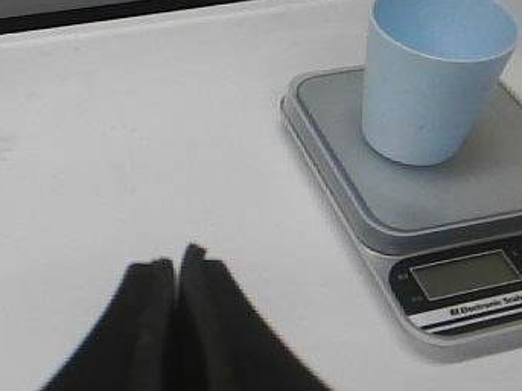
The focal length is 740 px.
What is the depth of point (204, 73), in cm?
55.7
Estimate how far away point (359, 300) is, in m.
0.401
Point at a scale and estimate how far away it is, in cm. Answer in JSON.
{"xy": [489, 244], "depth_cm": 40.8}
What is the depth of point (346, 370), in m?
0.369
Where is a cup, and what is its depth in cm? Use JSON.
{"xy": [442, 41], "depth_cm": 42.9}
